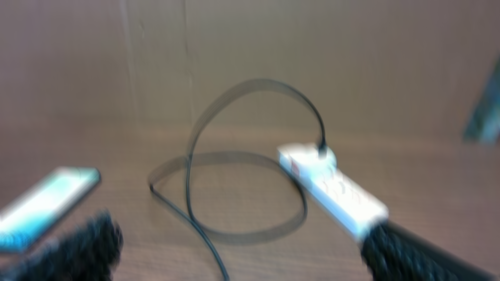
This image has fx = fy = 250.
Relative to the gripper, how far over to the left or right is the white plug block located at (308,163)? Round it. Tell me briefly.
Maybe 9 cm to the right.
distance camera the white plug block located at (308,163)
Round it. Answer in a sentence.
I'd say 39 cm.
